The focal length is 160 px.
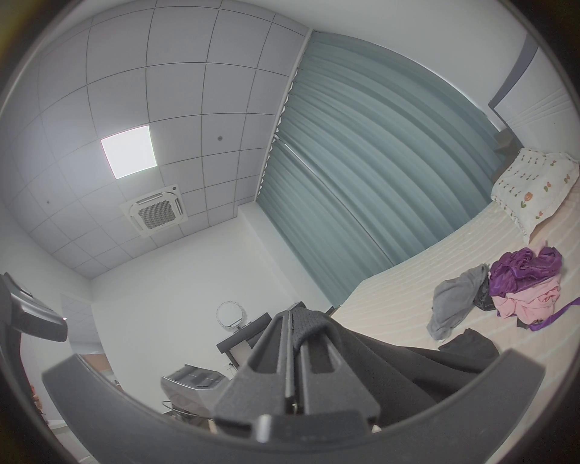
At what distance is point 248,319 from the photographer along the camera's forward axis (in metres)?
2.597

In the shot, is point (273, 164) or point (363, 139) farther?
point (273, 164)

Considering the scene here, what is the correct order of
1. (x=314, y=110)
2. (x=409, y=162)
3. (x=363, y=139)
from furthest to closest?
1. (x=314, y=110)
2. (x=363, y=139)
3. (x=409, y=162)

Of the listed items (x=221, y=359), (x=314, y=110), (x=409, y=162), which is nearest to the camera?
(x=409, y=162)

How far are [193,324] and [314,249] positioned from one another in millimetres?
2526

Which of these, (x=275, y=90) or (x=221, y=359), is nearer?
(x=275, y=90)

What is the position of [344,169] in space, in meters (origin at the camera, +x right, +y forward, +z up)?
(0.645, 1.700, 0.730)

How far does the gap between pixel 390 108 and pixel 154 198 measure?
305.9 centimetres

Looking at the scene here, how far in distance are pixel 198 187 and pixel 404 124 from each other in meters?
2.812

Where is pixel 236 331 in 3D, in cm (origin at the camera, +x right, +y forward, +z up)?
(-91.8, 237.8, -172.5)

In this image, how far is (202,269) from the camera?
2779mm

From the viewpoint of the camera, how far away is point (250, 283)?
9.690 feet

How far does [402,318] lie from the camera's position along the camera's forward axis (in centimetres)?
60.6

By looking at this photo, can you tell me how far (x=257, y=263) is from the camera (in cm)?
320.8

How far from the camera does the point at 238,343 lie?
2056mm

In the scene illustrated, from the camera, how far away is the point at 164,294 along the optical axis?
229.0 cm

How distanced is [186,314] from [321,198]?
9.775 feet

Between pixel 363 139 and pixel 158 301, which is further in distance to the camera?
pixel 158 301

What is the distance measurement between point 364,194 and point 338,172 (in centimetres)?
41.0

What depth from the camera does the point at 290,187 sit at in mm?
2543

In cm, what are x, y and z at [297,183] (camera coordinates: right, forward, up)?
(11.7, 238.5, 75.8)

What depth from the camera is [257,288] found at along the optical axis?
2953 millimetres

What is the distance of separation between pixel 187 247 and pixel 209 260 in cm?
56.4
